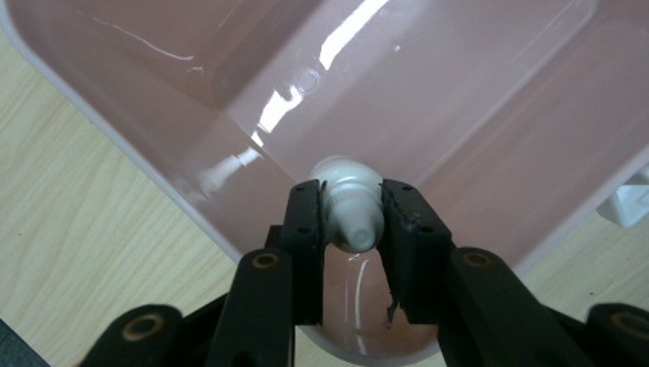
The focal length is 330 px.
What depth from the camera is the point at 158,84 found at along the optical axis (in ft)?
0.468

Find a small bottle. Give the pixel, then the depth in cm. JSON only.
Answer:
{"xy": [351, 205], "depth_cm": 9.5}

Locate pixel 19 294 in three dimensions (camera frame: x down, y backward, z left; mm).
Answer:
(78, -233, 216)

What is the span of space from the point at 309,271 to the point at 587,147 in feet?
0.312

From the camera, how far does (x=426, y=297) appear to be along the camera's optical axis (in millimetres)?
76

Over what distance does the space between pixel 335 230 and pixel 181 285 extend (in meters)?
0.175

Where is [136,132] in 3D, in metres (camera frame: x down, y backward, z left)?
(-0.015, -0.095, 0.054)

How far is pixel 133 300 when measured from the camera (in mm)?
228

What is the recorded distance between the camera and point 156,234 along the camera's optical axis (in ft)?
0.732

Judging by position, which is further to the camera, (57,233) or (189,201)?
(57,233)

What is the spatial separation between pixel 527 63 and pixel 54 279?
34.3cm

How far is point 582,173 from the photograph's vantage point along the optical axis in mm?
93

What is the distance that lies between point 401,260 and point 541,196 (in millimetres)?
55

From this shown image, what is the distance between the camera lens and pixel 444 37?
0.658ft

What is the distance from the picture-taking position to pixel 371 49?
0.204m

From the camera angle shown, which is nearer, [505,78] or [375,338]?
[375,338]

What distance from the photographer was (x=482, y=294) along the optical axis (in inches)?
2.30

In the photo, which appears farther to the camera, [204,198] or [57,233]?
[57,233]
